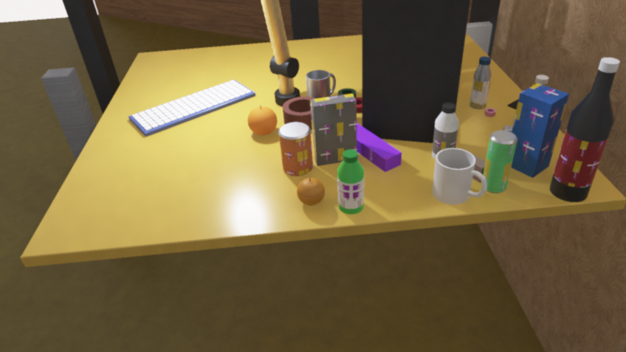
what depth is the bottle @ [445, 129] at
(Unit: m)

1.11m

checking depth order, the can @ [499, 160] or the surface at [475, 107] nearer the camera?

the can @ [499, 160]

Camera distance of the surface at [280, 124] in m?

1.35m

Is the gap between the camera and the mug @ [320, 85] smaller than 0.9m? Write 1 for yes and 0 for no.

0

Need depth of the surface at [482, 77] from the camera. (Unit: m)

1.30m

